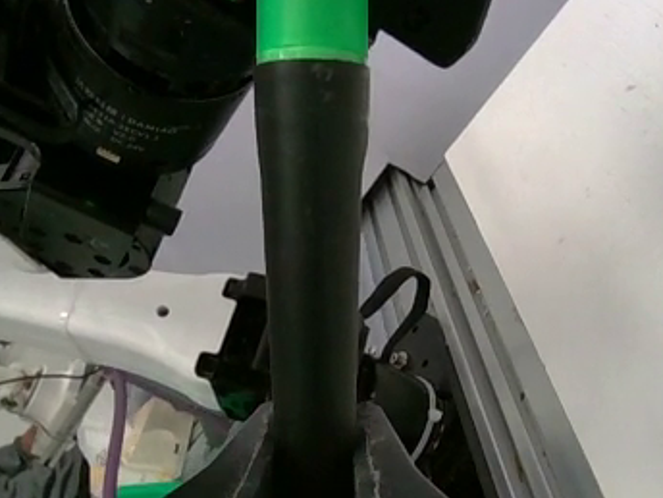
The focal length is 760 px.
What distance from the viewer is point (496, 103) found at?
2.040ft

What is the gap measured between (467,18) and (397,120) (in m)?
0.596

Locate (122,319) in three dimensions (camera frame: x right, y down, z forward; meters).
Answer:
(-0.112, 0.038, 0.405)

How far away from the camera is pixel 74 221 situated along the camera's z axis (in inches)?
9.76

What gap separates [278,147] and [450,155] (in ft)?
1.817

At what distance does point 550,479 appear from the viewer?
0.371m

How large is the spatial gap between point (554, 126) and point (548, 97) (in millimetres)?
37

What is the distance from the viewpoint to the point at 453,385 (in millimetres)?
469

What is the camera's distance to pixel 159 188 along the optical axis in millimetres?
256

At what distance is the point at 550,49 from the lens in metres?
0.589

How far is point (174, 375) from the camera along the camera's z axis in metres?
0.398

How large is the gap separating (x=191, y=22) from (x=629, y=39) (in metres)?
0.406

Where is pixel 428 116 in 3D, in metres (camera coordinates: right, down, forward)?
(0.090, -0.120, 0.713)

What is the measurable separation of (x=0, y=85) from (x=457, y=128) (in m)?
0.544

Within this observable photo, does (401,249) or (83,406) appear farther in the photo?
(83,406)

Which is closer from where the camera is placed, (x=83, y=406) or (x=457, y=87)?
(x=457, y=87)

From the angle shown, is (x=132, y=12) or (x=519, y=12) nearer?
(x=132, y=12)

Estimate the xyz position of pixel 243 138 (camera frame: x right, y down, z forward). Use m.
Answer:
(-0.079, -0.098, 0.702)

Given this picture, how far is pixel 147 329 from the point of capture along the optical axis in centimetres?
40.2

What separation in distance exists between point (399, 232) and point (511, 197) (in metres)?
0.154

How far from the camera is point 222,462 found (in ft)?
0.360

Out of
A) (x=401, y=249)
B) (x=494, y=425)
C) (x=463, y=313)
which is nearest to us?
(x=494, y=425)

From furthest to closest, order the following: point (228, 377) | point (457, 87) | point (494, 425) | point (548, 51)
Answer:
point (457, 87) > point (548, 51) > point (494, 425) > point (228, 377)
